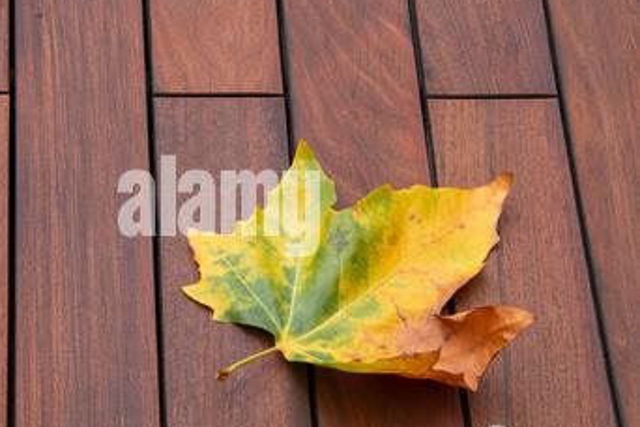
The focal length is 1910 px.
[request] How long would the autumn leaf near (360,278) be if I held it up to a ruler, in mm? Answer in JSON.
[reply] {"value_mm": 205}
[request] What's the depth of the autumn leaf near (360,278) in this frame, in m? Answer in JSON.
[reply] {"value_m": 1.135}
